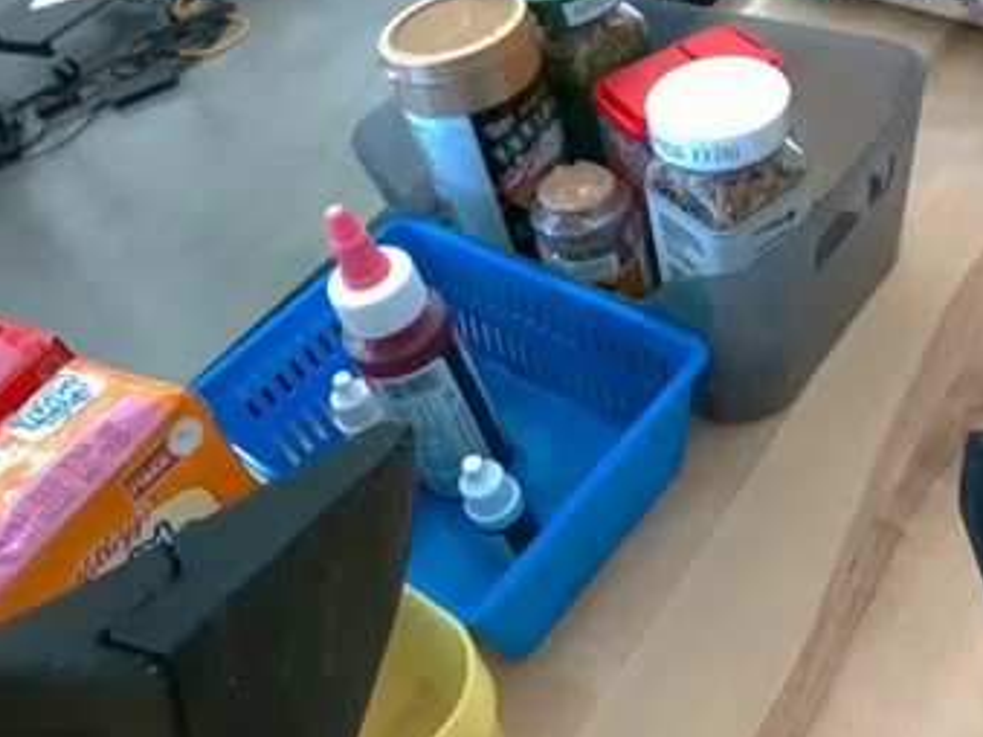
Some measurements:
Does the TCP fall short of the blue tray at (x=598, y=398) after 0.09 metres along its heading? (yes/no)
yes
Lateral offset direction of the blue tray at (x=598, y=398) relative to the TCP: left or right?
left
Where does the grey tray at (x=833, y=207) sit laterally compared with the fingertips?
right by 0.065 metres
How far forward, along the gripper's axis, is the grey tray at (x=833, y=207) from the tips of the jaws?
0.209 metres
